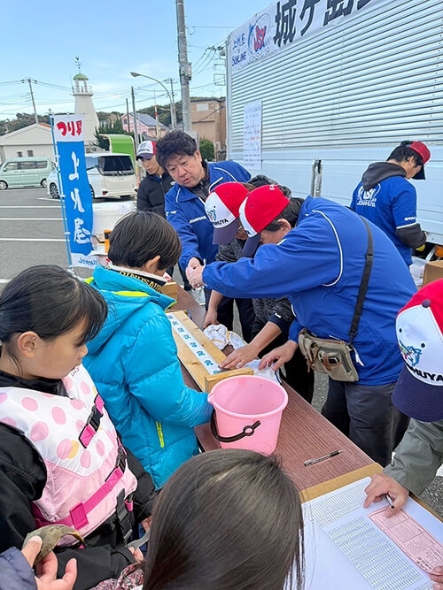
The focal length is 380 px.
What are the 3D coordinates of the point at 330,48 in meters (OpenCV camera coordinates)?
(1.25, -2.82, 4.31)

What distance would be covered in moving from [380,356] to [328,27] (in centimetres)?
427

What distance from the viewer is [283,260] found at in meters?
1.49

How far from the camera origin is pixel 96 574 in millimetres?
923

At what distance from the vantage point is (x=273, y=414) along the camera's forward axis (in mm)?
1184

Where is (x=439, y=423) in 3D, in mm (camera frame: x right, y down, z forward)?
(689, 405, 1191)

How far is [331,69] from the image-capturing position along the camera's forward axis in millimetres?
4367

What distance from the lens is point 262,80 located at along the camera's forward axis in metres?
5.92

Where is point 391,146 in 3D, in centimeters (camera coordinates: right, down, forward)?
(166, -146, 371)

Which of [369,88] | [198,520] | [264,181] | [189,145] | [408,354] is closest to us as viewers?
[198,520]

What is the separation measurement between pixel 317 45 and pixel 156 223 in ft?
14.2

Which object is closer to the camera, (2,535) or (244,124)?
(2,535)

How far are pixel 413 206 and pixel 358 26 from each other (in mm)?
2210

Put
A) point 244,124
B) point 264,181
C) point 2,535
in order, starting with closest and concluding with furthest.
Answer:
point 2,535 → point 264,181 → point 244,124

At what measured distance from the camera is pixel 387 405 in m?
1.65

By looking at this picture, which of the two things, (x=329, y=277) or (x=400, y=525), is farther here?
(x=329, y=277)

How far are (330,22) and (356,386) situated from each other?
4.33 m

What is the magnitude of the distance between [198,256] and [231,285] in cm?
141

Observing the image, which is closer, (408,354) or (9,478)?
(9,478)

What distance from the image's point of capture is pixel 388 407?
5.41 ft

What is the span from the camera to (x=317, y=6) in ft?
14.0

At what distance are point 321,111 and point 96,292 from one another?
453 centimetres

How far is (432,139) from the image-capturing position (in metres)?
3.24
